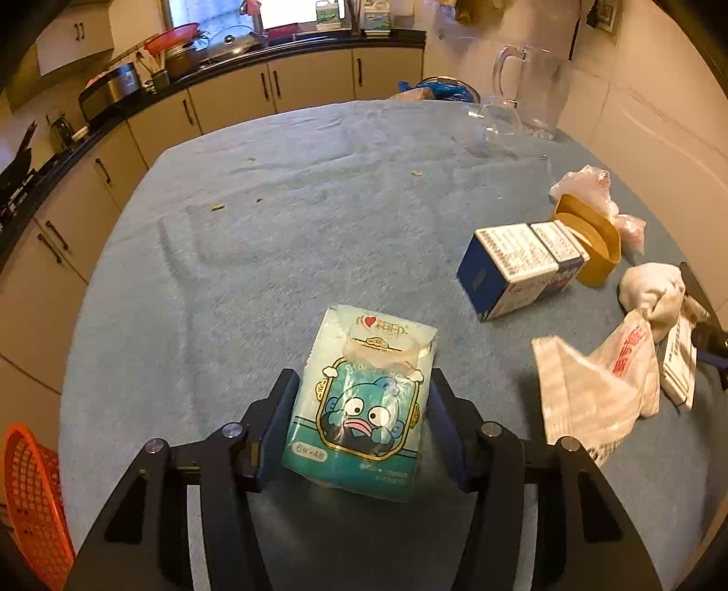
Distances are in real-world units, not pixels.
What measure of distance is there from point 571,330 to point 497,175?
0.17 meters

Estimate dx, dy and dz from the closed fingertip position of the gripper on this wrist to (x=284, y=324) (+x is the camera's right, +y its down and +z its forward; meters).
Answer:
(-0.041, -0.024, 0.012)

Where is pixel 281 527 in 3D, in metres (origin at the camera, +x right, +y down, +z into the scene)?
(-0.034, 0.095, 0.087)

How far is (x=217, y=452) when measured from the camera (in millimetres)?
63

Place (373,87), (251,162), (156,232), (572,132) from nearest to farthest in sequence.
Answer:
1. (156,232)
2. (251,162)
3. (572,132)
4. (373,87)

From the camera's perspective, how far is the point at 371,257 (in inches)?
6.58

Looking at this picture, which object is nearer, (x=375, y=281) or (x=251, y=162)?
(x=375, y=281)

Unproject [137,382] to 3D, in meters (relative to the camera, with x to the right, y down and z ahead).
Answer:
(-0.132, 0.047, 0.121)

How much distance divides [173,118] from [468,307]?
1.42m

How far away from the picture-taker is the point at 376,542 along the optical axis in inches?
3.31

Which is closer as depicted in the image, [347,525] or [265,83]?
[347,525]

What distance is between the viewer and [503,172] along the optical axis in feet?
0.76

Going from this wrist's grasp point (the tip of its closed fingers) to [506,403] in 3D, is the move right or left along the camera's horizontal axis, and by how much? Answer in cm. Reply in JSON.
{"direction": "right", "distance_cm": 7.0}

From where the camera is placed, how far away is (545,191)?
8.57 inches

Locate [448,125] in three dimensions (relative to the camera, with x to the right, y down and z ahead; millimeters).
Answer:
(110, -227, 294)

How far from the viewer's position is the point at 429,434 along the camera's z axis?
0.11 m

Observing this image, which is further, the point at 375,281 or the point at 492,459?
the point at 375,281

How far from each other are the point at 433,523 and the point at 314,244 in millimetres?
168

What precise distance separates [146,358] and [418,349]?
0.15m

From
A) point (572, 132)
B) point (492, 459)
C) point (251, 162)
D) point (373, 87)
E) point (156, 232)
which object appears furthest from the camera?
point (373, 87)

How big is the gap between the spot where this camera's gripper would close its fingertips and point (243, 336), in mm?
66

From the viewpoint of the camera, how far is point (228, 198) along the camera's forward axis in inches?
8.28

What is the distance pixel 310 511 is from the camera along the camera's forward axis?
92 millimetres

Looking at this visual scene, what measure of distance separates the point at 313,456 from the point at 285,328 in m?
0.07

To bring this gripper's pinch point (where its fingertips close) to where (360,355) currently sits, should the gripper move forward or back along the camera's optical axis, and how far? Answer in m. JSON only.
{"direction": "back", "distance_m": 0.022}

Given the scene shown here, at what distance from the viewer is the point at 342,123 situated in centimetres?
29.4

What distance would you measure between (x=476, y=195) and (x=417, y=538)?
23.4 cm
